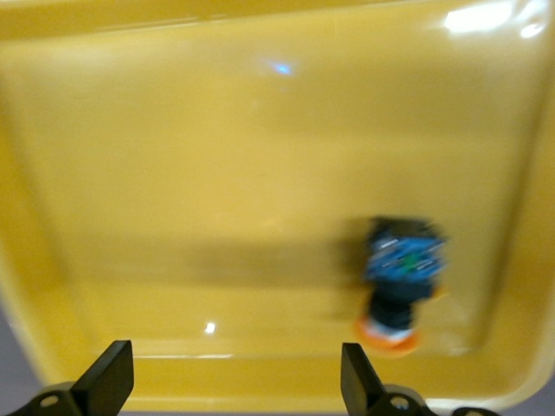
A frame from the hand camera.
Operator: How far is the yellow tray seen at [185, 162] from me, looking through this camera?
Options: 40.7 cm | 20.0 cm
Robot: 20.0 cm
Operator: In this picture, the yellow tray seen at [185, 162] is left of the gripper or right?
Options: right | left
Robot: left
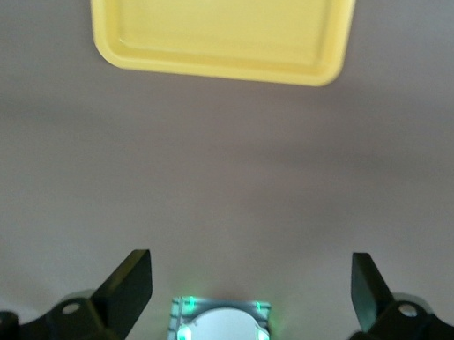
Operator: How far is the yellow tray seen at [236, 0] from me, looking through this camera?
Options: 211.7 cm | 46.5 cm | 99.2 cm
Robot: 46.5 cm
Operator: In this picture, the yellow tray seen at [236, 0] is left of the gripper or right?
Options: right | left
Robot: left
